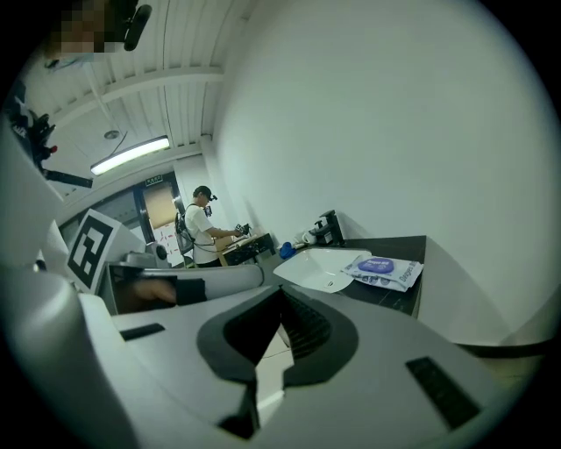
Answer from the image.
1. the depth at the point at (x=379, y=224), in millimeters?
about 495 millimeters
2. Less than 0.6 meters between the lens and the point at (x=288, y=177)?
no
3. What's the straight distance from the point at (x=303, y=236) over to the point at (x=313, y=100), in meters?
about 0.744 meters
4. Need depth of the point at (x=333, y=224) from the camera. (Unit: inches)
about 24.4 inches
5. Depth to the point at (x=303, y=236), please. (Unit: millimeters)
about 815 millimeters
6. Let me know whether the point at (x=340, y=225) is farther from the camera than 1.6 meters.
no
